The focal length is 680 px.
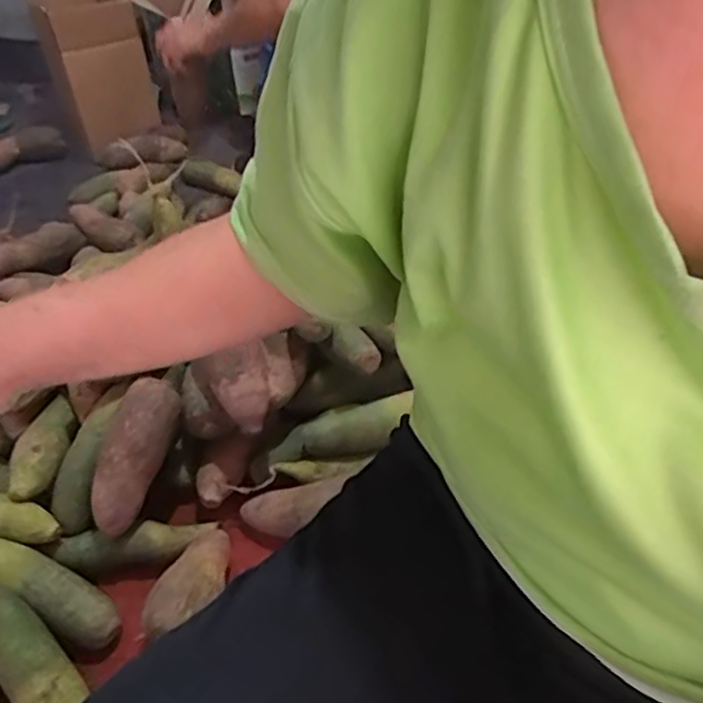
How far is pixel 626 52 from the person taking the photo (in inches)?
7.33

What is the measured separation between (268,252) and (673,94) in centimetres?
25.2

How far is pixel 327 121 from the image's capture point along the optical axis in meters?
0.271

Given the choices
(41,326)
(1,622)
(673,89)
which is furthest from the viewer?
(1,622)

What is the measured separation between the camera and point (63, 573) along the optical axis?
2.407 ft

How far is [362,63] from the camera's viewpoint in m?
0.254

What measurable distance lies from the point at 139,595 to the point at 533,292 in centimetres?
66.7

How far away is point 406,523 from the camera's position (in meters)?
0.364

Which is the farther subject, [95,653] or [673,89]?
[95,653]

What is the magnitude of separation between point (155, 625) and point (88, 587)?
10.9 centimetres

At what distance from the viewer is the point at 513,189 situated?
0.216 metres

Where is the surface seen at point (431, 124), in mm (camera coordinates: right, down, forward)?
(29, -82, 244)

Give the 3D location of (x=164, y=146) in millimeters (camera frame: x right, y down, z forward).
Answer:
(-456, -501, 1649)

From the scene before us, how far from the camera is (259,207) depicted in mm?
383

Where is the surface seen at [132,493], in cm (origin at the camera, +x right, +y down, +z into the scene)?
(-24.7, 16.0, 76.4)

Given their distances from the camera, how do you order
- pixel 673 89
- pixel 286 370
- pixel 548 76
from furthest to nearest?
pixel 286 370, pixel 548 76, pixel 673 89

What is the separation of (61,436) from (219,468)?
190 millimetres

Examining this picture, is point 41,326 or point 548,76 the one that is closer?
point 548,76

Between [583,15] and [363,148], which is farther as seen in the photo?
[363,148]

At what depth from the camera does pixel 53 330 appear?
1.130 feet

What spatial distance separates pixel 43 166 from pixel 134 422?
1355 millimetres

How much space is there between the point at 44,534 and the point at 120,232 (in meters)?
0.644

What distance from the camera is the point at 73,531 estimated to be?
2.565 feet
